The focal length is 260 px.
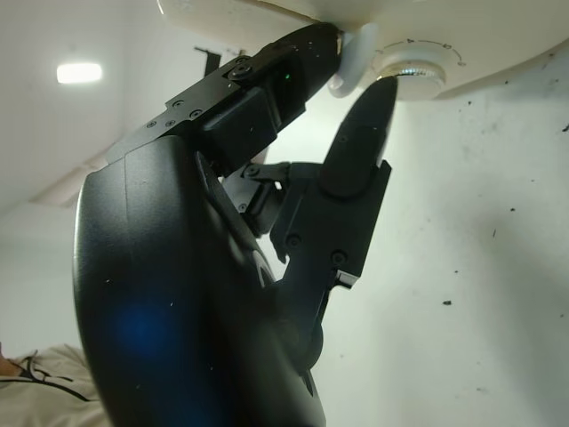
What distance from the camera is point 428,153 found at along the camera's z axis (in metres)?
0.168

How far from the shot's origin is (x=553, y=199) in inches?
4.13

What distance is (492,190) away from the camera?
0.423 feet

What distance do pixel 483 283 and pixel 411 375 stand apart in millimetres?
77

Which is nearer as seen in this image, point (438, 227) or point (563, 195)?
point (563, 195)

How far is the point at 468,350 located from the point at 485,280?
3.6cm

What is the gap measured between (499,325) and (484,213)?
2.04 inches

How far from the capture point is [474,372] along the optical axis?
0.411 feet

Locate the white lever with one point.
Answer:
(352, 63)

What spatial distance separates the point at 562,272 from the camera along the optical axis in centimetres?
9.9

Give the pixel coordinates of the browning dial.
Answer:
[411, 68]

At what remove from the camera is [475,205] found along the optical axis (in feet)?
0.447

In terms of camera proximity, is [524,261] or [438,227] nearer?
[524,261]

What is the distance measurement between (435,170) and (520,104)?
51mm

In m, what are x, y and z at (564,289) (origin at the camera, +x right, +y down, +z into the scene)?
(0.110, 0.032, 0.097)

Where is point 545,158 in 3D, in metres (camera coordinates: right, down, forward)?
(0.113, -0.020, 0.109)

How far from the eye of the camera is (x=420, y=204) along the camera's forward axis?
16.9 centimetres

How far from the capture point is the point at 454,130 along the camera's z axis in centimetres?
15.3
